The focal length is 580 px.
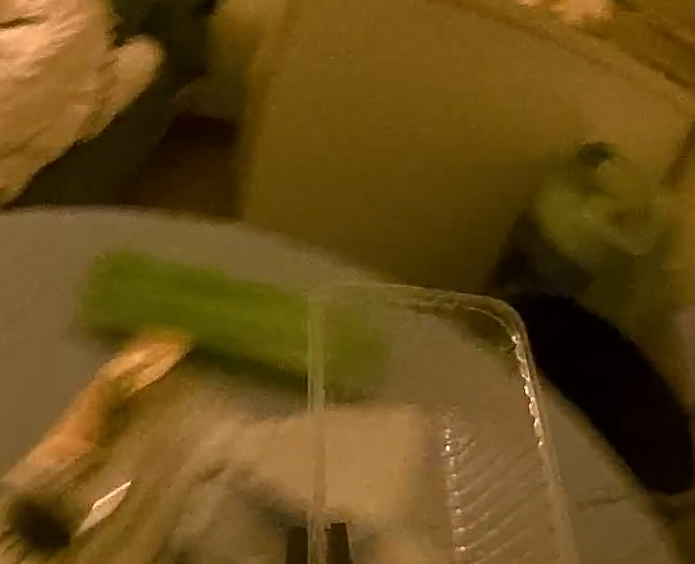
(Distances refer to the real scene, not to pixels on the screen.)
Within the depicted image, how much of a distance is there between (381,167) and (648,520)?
559 mm

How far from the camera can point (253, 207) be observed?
30.41 inches

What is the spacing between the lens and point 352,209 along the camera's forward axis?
78.2 cm

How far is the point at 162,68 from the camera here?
124.6cm

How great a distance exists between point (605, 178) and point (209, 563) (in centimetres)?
66.1

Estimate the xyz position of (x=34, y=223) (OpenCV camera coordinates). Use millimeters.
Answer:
(-190, -44, 323)

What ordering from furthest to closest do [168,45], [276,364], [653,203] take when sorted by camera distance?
[168,45]
[653,203]
[276,364]

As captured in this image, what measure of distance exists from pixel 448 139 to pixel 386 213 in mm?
133

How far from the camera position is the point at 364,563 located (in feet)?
0.70

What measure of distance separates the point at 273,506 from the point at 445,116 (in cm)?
59.8

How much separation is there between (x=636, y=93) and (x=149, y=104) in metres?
0.96

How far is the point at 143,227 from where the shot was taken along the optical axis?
354 mm

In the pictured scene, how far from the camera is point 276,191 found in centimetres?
76.1

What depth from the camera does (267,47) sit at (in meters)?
0.68

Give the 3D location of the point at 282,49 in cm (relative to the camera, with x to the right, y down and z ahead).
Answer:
(-7.3, -27.9, 65.4)

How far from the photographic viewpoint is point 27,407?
220 millimetres

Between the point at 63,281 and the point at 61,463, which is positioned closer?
the point at 61,463

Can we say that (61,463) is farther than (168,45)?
No

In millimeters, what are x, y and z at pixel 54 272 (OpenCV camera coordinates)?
(-160, -11, 295)

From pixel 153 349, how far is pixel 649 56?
0.74 m

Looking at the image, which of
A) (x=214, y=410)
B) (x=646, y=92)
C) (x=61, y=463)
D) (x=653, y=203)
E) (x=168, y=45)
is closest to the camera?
(x=61, y=463)

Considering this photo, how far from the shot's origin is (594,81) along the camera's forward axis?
690 millimetres

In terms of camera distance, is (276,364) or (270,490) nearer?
(270,490)
